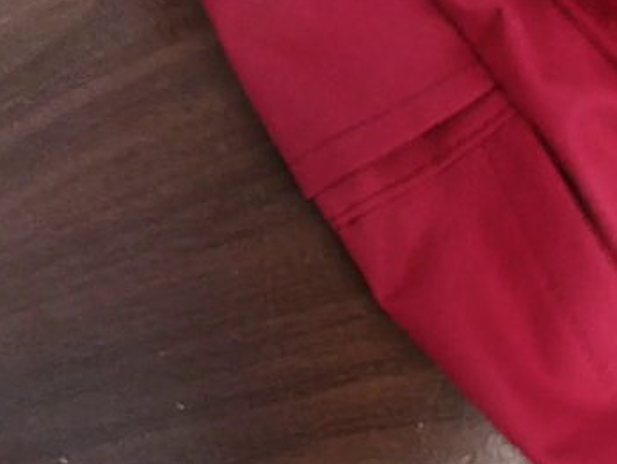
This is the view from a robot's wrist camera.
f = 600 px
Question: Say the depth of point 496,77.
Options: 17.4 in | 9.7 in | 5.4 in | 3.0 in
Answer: 5.4 in

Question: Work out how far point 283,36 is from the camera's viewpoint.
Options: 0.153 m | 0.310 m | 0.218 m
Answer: 0.153 m

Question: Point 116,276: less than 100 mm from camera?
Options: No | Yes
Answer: No

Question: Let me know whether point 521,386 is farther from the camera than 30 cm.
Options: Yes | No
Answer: No

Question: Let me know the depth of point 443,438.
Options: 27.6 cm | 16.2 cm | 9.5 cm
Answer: 16.2 cm

